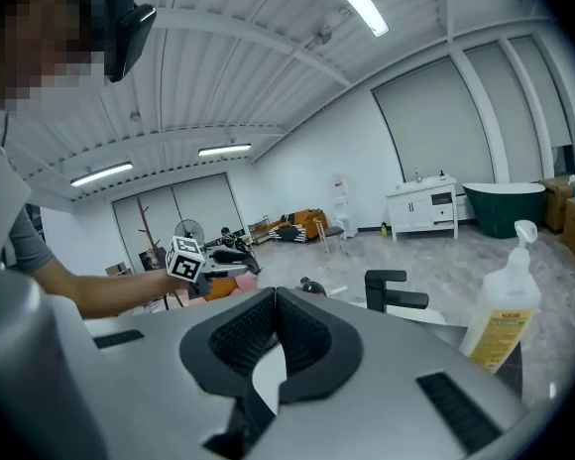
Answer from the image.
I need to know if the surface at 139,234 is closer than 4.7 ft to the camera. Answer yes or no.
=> No.
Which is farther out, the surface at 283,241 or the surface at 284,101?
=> The surface at 283,241.
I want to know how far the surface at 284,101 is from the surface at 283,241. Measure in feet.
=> 11.0 ft.
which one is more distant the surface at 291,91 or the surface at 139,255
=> The surface at 139,255.
